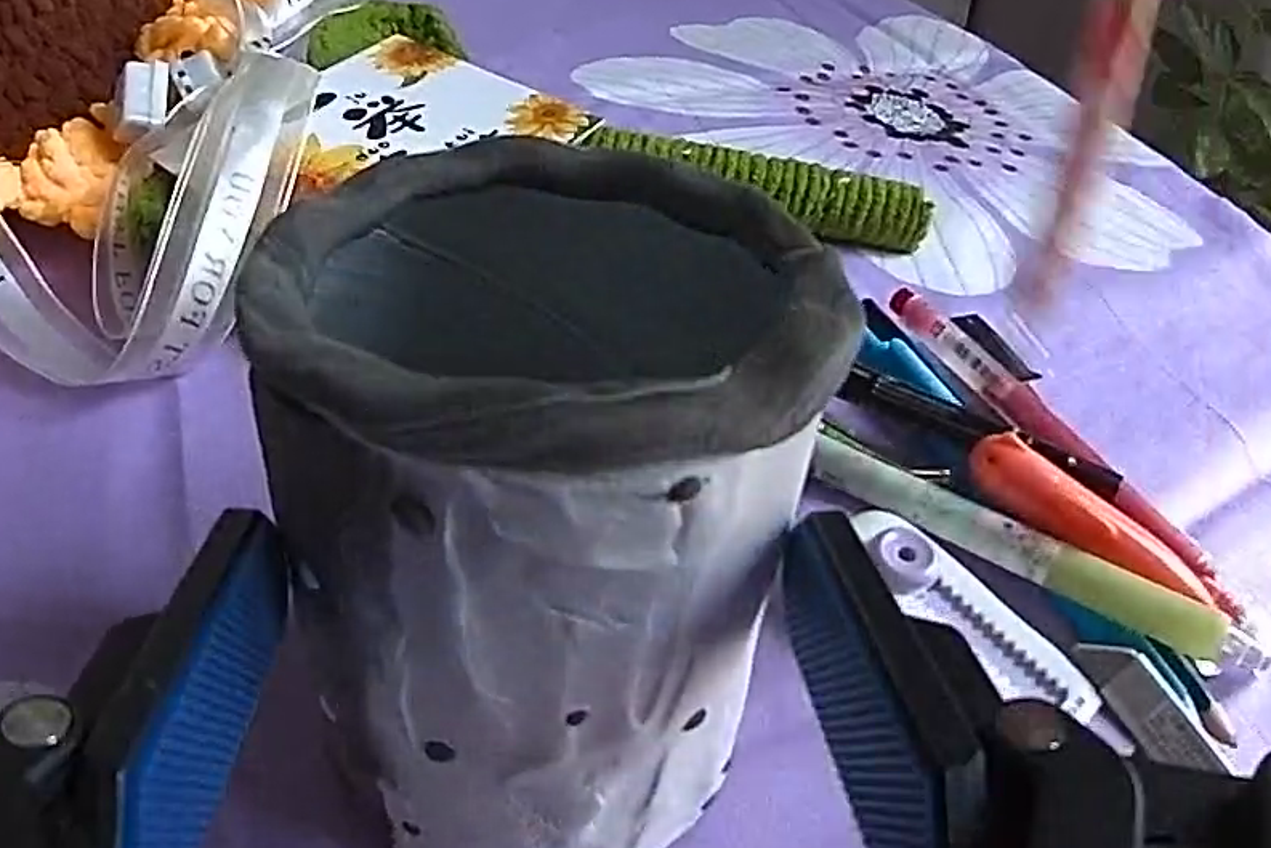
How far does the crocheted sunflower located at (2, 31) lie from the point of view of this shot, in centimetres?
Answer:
Roughly 27.4 centimetres.
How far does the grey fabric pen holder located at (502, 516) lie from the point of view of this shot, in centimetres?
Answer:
Roughly 9.0 centimetres.
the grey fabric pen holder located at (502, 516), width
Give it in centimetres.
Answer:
Roughly 6.1 centimetres.
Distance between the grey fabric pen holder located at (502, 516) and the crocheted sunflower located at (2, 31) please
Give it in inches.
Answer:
Roughly 10.7 inches.
